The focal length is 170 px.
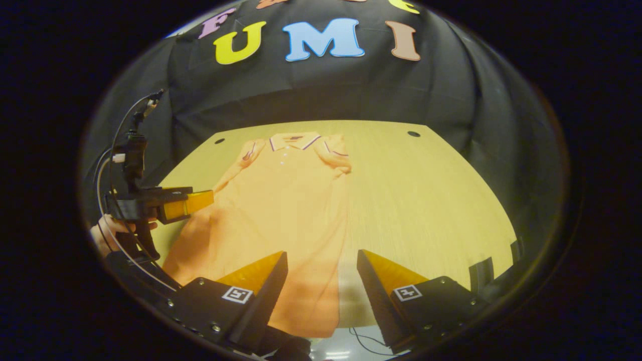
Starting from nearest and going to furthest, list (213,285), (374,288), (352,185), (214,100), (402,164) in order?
(213,285)
(374,288)
(352,185)
(402,164)
(214,100)

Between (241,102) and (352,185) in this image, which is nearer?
(352,185)

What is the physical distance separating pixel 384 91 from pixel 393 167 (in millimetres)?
458

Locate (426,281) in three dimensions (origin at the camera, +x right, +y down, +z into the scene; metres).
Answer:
(0.067, 0.070, 0.068)

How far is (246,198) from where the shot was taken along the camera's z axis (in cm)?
31.5

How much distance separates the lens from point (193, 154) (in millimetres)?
544

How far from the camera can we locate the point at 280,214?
0.282 metres

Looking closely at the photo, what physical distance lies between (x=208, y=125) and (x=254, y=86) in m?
0.392

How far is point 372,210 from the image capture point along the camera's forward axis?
0.907 ft

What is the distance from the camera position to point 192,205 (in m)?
0.182

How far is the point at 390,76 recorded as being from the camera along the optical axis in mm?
494

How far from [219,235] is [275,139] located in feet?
1.342

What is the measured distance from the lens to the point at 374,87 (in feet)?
1.794

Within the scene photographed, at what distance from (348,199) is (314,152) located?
0.697 ft

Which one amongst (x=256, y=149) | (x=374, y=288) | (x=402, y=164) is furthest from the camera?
(x=256, y=149)

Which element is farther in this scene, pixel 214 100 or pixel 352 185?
pixel 214 100

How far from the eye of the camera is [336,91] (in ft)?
1.898

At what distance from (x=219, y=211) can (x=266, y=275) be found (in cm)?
25.2

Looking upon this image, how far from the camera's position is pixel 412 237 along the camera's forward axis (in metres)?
0.222

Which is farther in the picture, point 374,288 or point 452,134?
point 452,134

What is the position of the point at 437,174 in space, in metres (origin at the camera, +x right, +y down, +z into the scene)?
(0.305, -0.031, 0.344)

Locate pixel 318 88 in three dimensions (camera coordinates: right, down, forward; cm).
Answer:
(-1.2, -46.7, 57.3)

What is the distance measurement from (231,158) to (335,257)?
0.463 m
